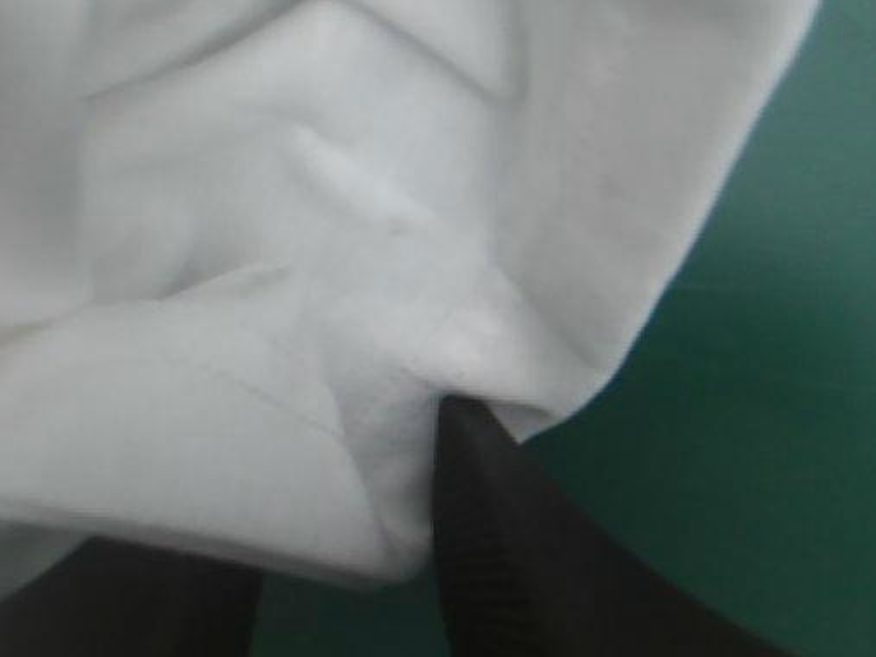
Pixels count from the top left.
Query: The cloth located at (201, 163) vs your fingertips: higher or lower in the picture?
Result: Higher
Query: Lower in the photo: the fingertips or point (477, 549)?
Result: Point (477, 549)
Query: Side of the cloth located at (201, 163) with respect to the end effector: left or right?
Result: Left
